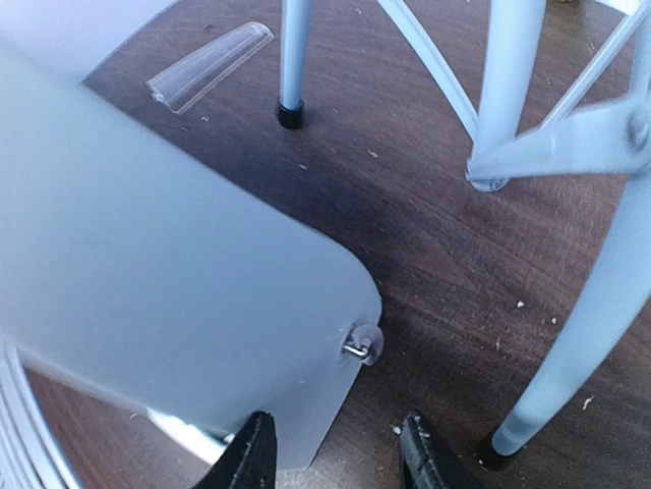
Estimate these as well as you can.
The tripod near (509,82) is how far from the camera?
[A] 11 cm
[B] 7 cm
[C] 5 cm
A
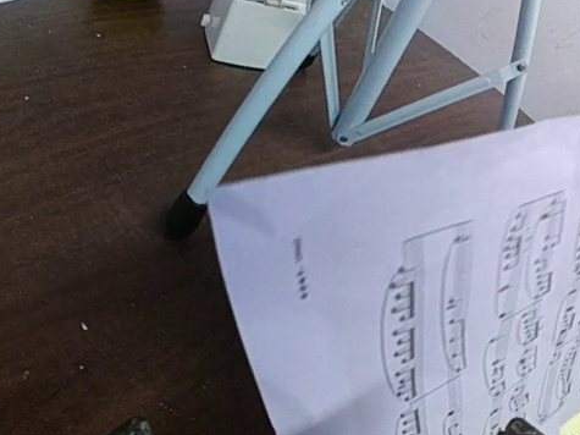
Point (178,37) is how far from the camera?
[A] 4 cm
[B] 19 cm
[C] 40 cm
[D] 9 cm
C
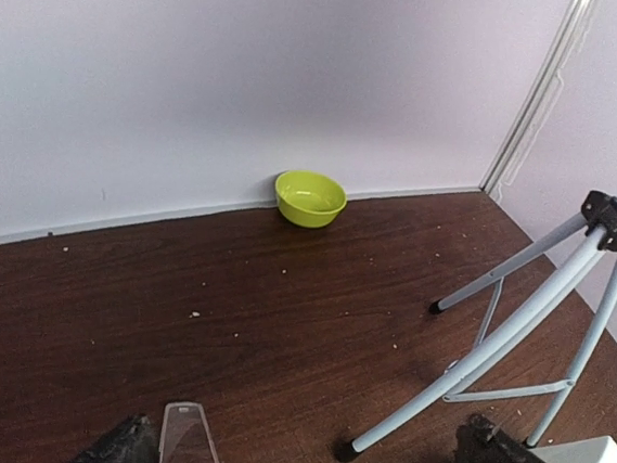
The tripod legs near (467,363) is how far from the camera?
[A] 25 cm
[B] 37 cm
A
